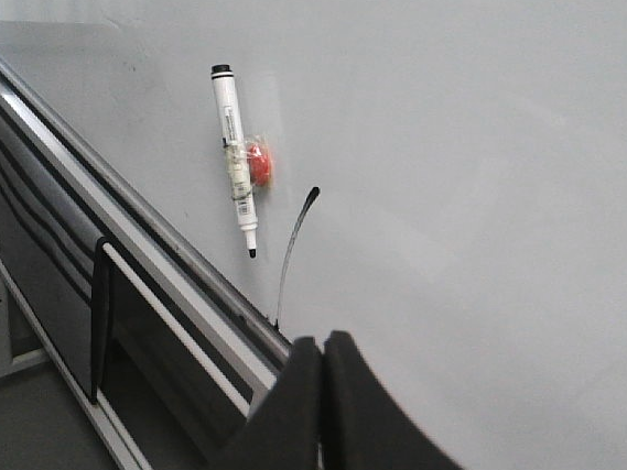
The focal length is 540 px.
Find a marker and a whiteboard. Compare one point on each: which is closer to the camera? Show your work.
Marker: pixel (223, 77), depth ≈ 38.3 cm
Whiteboard: pixel (479, 123), depth ≈ 27.2 cm
Depths: 27.2 < 38.3
Answer: whiteboard
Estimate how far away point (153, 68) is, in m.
0.475
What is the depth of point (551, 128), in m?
0.248
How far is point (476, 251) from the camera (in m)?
0.288
